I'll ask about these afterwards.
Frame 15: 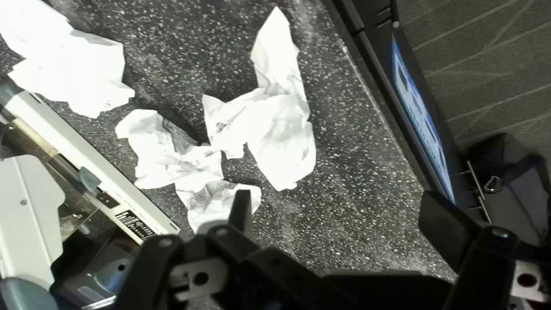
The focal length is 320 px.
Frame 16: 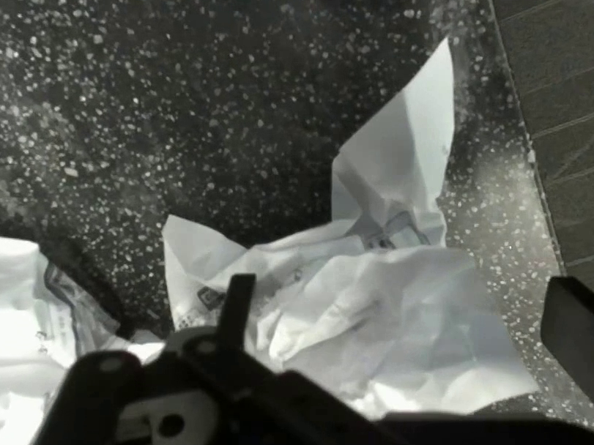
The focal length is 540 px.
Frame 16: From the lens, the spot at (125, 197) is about 22.4 centimeters away.
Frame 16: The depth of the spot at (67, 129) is 21.3 centimeters.
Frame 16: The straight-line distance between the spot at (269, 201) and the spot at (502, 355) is 11.0 centimeters.
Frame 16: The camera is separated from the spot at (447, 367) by 14.6 centimeters.
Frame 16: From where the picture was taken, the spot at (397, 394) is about 15.2 centimeters away.
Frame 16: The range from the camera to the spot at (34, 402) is 18.6 centimeters.
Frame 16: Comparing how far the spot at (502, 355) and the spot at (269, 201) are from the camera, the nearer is the spot at (502, 355).
